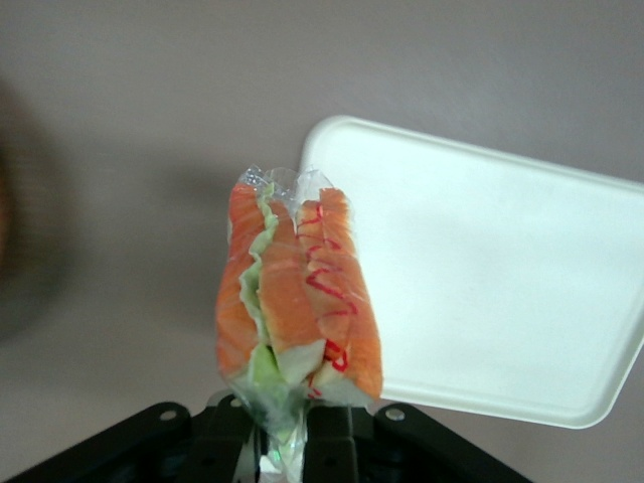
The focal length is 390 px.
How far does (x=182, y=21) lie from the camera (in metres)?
0.324

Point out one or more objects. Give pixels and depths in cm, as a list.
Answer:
- sandwich [297,302]: 11.0 cm

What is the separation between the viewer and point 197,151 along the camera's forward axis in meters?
0.352

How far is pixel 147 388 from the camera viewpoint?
0.415 metres

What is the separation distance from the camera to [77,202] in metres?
0.360

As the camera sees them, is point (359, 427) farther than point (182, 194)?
No

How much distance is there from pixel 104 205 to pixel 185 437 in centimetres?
31.7

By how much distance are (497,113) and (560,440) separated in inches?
14.82

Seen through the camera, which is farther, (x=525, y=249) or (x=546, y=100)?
(x=525, y=249)

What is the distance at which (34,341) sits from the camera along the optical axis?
396mm

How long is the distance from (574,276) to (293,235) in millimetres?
375

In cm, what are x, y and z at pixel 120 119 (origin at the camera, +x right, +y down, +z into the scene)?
(-18.0, -11.3, 34.2)

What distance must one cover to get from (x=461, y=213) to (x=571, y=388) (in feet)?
0.796

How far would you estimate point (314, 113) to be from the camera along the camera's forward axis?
13.63 inches

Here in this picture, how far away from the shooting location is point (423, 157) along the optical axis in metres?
0.359

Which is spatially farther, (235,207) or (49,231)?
(49,231)

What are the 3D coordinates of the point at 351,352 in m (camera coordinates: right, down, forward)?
(0.007, 0.028, 0.105)

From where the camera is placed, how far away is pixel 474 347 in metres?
0.412
